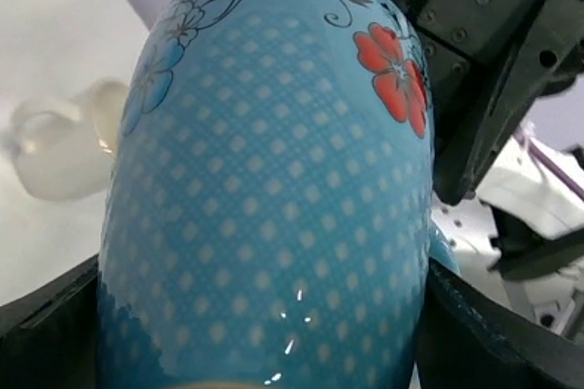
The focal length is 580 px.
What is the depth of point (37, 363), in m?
0.096
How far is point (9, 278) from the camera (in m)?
0.463
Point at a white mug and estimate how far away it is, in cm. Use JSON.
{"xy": [65, 136], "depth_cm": 45.7}
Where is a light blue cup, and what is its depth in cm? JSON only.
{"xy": [266, 244], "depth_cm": 9.8}
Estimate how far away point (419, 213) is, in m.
0.120
